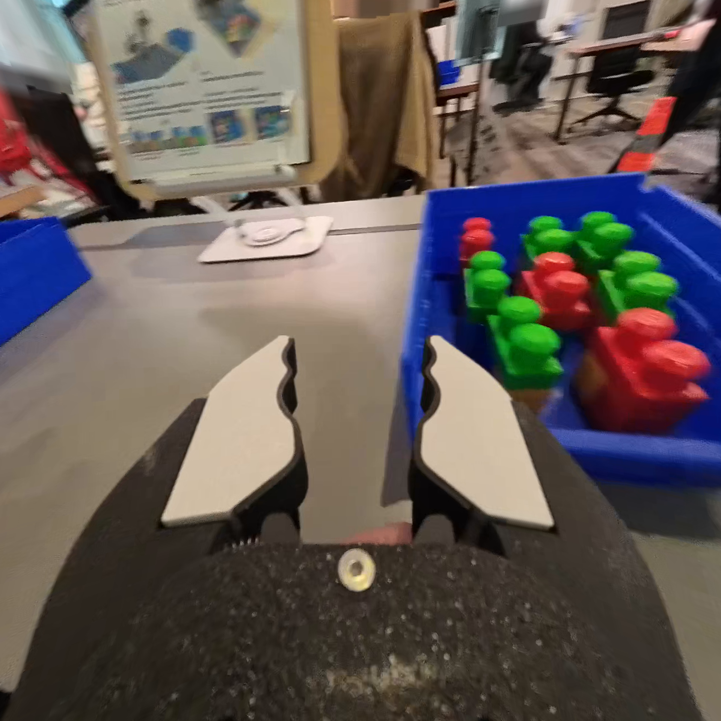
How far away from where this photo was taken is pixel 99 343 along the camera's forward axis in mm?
398

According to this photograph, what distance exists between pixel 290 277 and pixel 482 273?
0.990 feet

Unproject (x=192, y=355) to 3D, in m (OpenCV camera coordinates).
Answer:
(-0.198, -0.006, 0.356)

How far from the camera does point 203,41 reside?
15.08 inches

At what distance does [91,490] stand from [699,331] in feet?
1.572

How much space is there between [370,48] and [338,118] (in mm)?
1251

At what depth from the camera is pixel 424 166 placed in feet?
4.558

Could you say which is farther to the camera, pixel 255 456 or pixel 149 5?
pixel 149 5

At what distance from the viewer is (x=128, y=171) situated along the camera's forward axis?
1.460 feet

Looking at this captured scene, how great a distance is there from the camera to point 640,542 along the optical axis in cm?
17.5

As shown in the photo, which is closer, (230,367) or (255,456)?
(255,456)

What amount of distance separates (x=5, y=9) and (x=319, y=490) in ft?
24.339

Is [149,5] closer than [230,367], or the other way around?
[230,367]

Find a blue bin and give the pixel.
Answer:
[436,219]

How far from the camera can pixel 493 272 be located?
24.4 cm

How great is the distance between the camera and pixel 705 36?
1485mm

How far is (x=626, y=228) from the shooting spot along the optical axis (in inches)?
10.59

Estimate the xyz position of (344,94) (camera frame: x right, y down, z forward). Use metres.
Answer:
(-0.072, -1.168, 1.330)
